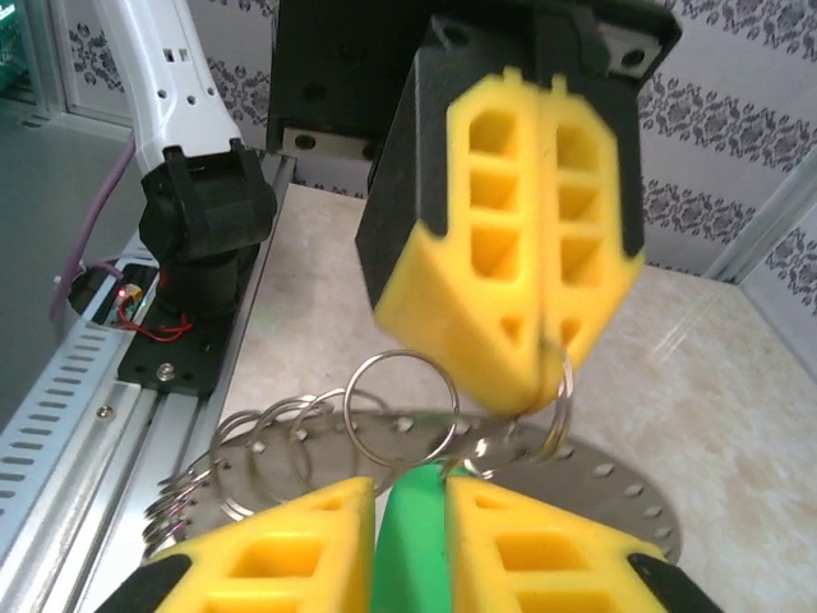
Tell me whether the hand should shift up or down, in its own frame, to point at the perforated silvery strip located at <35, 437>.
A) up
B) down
B) down
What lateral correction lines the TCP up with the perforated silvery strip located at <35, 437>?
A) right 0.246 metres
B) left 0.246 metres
B) left 0.246 metres
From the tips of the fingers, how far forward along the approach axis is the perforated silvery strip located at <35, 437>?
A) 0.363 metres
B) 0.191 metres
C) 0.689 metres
B) 0.191 metres
